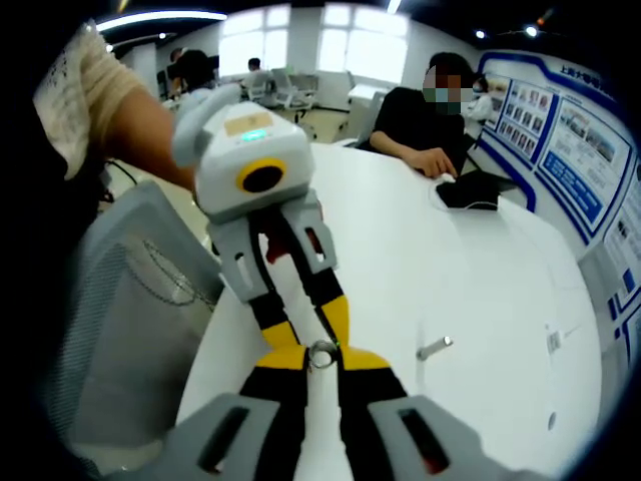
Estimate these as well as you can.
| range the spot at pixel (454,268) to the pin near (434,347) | 0.17 metres |
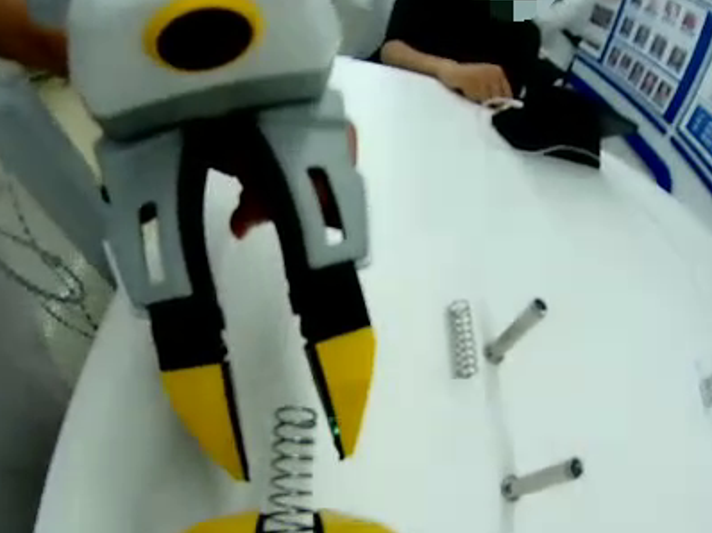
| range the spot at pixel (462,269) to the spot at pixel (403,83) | 0.38 metres |
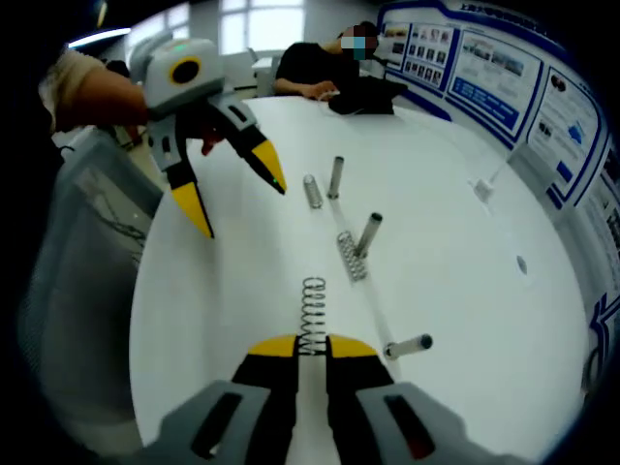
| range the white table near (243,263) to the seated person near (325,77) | 0.87 metres |
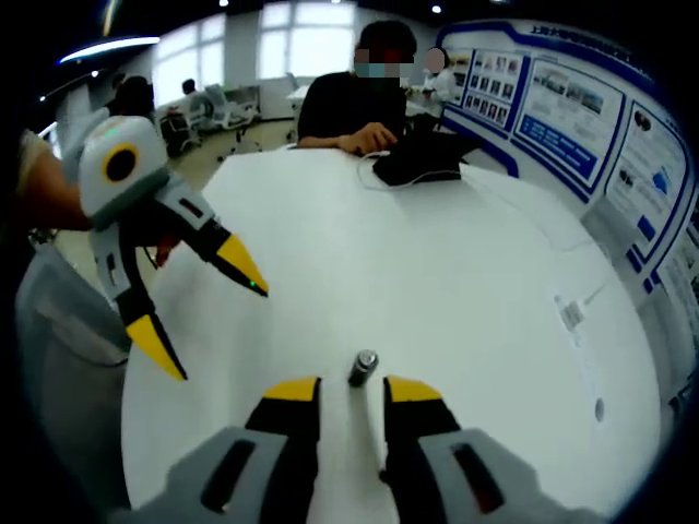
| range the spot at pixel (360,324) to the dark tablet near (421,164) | 0.35 metres |
